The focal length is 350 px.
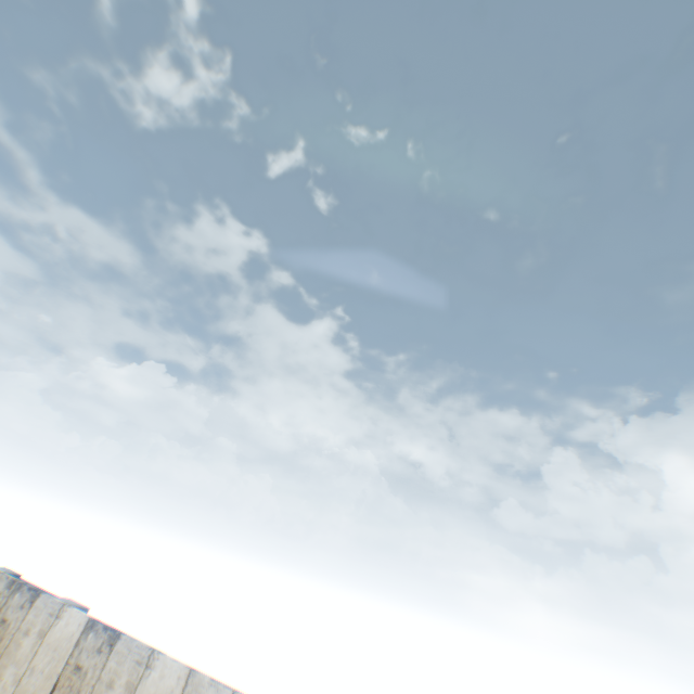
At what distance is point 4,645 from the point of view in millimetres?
9453

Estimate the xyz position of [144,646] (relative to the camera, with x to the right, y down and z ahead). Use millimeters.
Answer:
(-4731, 7014, 8117)

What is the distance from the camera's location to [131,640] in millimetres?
8312

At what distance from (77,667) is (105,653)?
80 cm

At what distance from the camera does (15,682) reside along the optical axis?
870 cm

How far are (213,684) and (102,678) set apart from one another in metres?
3.09

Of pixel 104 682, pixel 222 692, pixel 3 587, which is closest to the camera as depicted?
pixel 222 692

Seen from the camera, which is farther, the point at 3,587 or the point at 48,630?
the point at 3,587

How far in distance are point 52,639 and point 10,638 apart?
1669 millimetres

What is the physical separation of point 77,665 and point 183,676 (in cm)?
324

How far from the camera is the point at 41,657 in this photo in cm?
886

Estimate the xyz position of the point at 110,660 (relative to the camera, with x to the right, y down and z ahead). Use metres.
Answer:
(-5.60, 7.42, 8.20)

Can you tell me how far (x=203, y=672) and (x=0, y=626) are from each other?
727cm

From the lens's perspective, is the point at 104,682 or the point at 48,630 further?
the point at 48,630

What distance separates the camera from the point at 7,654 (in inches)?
365

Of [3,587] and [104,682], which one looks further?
[3,587]

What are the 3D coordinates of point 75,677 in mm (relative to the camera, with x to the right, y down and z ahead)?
(-6464, 7858, 8258)

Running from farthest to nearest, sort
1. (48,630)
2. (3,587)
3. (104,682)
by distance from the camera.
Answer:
(3,587) > (48,630) > (104,682)

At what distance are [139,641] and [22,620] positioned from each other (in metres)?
4.47

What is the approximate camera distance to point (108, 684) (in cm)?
789

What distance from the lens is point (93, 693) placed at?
7.89 metres

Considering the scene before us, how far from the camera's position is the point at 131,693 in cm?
761

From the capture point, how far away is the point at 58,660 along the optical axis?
28.4ft
